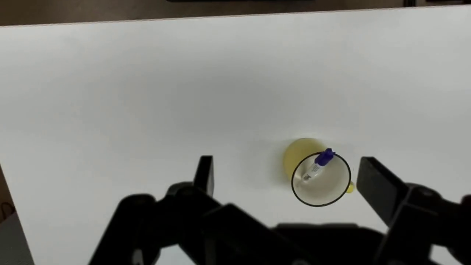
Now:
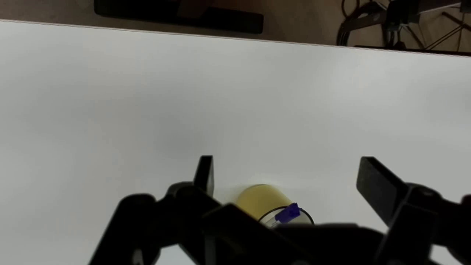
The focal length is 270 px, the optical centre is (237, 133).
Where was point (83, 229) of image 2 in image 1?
[171, 170]
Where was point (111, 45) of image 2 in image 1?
[183, 32]
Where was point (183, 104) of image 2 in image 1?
[237, 74]
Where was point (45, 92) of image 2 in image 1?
[141, 72]
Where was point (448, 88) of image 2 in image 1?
out of view
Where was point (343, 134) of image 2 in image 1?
[382, 93]
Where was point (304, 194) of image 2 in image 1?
[343, 146]
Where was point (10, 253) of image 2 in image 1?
[127, 184]
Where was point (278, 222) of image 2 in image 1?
[316, 166]
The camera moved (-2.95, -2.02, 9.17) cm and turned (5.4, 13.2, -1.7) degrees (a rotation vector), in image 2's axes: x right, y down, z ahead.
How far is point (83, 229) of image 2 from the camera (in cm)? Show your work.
Same point in image 1: (171, 170)
Lens distortion: small
Without the rotation = (171, 170) rotated by (-5.4, -13.2, 1.7) degrees = (96, 198)
Shift in y = 198 - 229 = -31 px
Pixels from centre = 198 - 133 = 65 px
Depth = (focal length · move down - pixels from centre · move ahead) / shift = (270 · (-2.02) - 65 · 9.17) / (-31) = (-545.4 - 596.05) / (-31) = -1141.45 / (-31) = 36.8 cm
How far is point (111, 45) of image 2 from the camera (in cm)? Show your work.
Same point in image 1: (183, 32)
Lens distortion: small
Without the rotation = (183, 32) rotated by (-5.4, -13.2, 1.7) degrees = (120, 51)
Shift in x = 120 - 111 = 9 px, too small to triangulate
Estimated depth ≈ 32.1 cm
